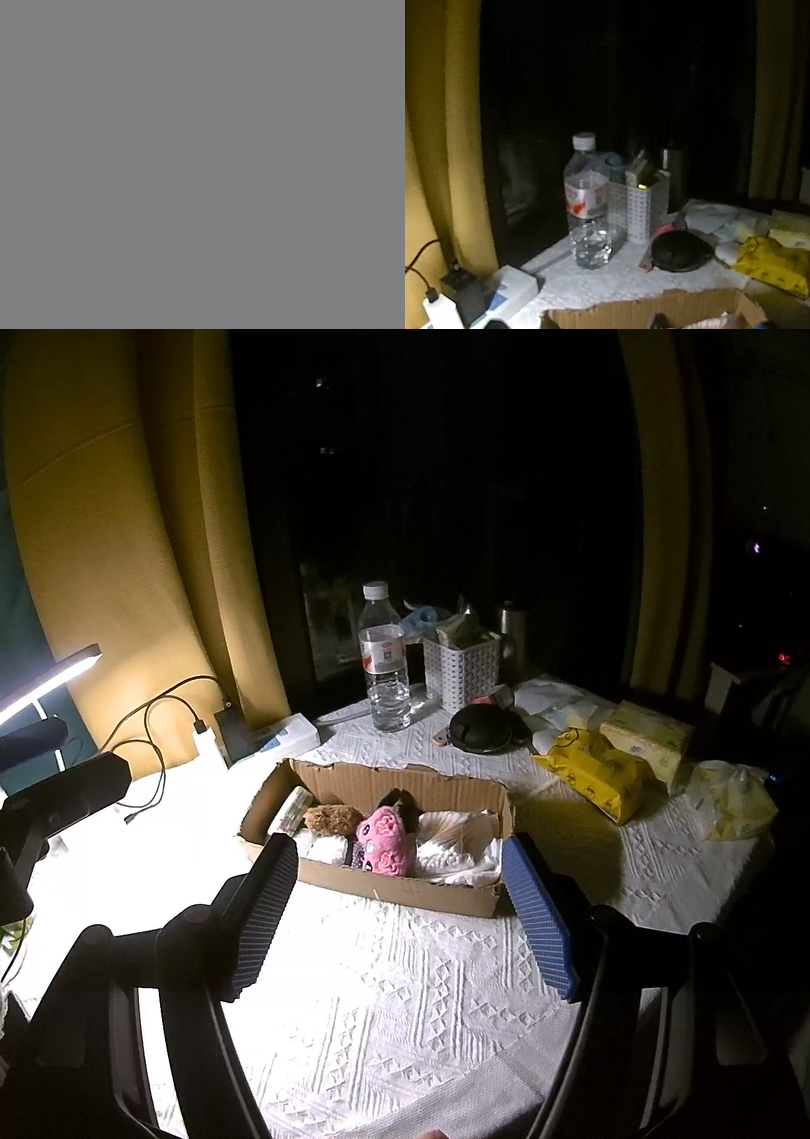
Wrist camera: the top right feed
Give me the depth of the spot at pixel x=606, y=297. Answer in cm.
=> 49.3 cm.
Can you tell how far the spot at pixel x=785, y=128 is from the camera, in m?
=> 0.907 m.
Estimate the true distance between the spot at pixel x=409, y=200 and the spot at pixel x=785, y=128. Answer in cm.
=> 93.2 cm.
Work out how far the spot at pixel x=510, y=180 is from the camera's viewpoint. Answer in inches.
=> 31.0 in.
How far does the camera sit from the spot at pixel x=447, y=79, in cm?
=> 33.1 cm.
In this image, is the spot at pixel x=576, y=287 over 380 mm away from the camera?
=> Yes.
